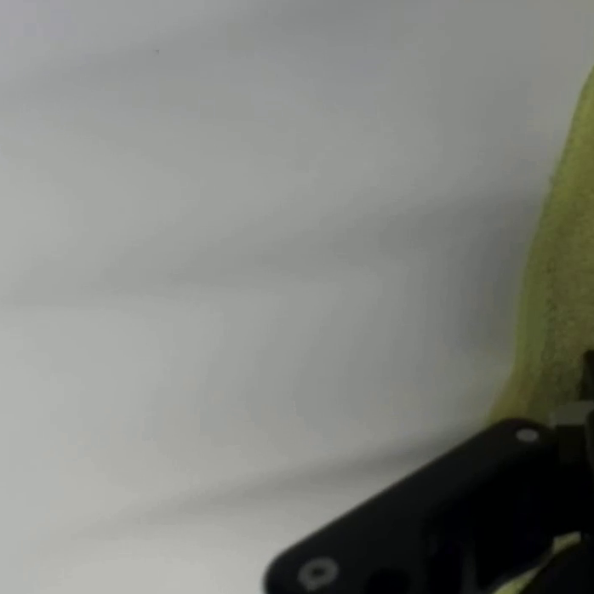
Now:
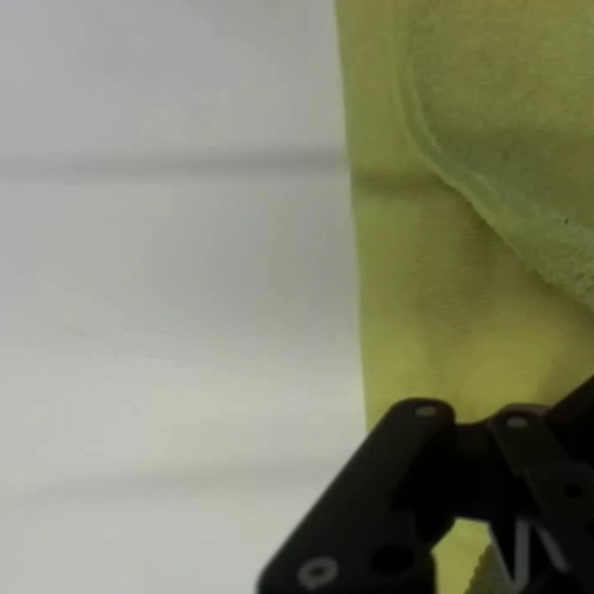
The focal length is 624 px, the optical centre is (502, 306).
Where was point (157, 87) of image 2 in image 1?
[470, 107]
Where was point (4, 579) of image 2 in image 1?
out of view
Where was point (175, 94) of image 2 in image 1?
[494, 111]
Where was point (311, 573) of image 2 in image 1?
on the gripper
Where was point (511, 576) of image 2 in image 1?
on the gripper
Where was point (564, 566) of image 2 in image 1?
on the gripper
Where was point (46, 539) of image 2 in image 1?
out of view
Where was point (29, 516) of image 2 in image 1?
out of view
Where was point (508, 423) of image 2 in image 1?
on the gripper
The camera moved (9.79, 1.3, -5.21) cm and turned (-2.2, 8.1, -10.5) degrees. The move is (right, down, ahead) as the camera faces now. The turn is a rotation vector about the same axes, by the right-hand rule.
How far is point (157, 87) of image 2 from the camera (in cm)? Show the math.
In image 1: (470, 107)
Lens distortion: small
With the camera's turn undone = (470, 107) rotated by (2.2, -8.1, 10.5) degrees = (420, 67)
Disparity in x = 420 - 157 = 263 px
Pixels from centre = 420 - 502 = -82 px
Depth = (focal length · move right - pixels from centre · move ahead) / disparity = (624 · 9.79 - (-82) · (-5.21)) / 263 = (6108.96 - 427.22) / 263 = 5681.74 / 263 = 21.6 cm
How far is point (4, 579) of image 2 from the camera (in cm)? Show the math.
In image 1: out of view, so can't triangulate
Estimated depth ≈ 23.1 cm
